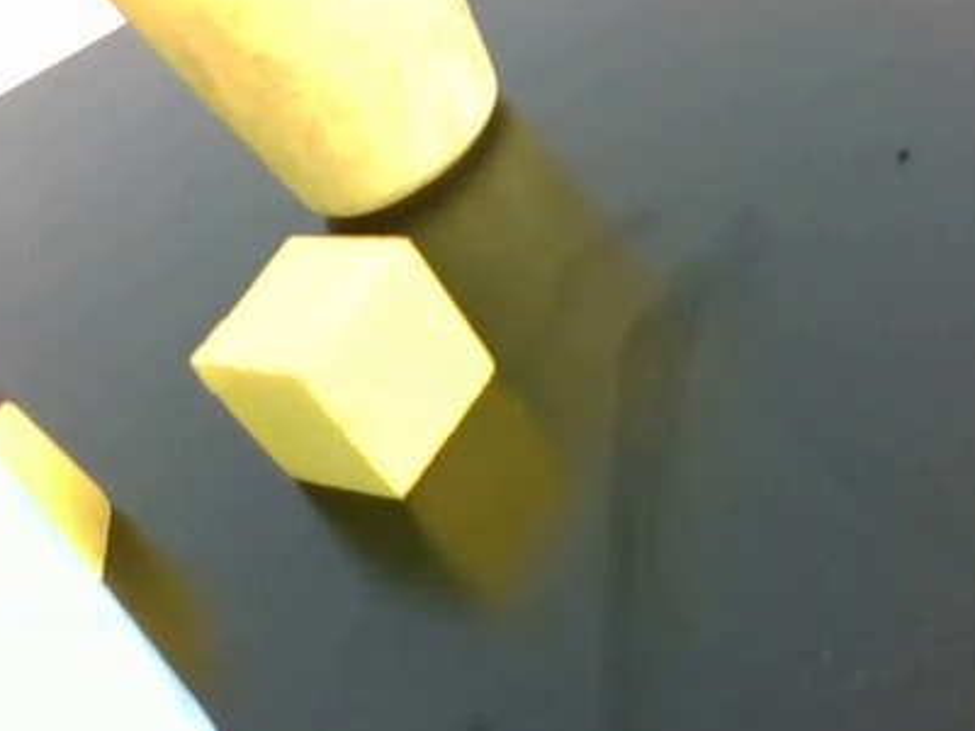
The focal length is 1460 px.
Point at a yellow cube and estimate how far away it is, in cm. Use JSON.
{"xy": [344, 360], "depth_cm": 22.9}
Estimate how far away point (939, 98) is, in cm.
23.8
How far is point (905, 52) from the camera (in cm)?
25.0
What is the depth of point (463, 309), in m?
0.272
